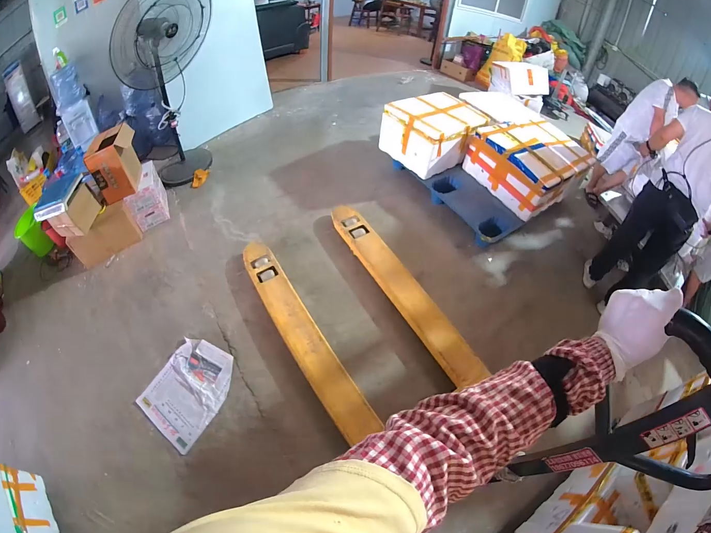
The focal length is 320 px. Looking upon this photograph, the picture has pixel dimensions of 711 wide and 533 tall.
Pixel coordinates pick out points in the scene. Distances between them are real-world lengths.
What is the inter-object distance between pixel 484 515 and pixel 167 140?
3.51 meters

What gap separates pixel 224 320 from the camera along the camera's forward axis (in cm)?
141.5

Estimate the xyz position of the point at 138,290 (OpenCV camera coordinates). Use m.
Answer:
(-1.204, 0.108, 1.458)

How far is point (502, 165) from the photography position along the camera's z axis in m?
1.74

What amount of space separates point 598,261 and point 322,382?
75.43 inches

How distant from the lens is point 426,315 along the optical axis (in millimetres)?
1401

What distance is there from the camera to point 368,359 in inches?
55.82

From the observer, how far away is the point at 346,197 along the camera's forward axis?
6.553 ft

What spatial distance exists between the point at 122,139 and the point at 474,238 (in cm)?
214.4

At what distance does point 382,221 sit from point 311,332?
864 millimetres

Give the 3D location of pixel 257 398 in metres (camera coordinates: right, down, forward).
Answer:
(-0.426, 0.559, 1.237)

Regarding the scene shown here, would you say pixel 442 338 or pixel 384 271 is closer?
pixel 442 338

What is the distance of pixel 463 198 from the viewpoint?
1918mm

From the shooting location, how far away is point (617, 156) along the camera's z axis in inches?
67.17

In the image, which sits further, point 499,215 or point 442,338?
point 499,215

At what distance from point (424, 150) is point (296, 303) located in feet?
3.76

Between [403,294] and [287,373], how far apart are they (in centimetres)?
63.2

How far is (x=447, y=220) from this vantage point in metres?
1.88

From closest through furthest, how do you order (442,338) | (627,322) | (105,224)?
(627,322) → (442,338) → (105,224)

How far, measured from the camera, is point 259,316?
4.678ft

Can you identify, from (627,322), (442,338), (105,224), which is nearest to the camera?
(627,322)

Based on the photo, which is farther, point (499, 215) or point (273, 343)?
point (499, 215)

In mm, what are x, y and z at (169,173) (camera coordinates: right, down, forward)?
(-1389, -711, 2011)
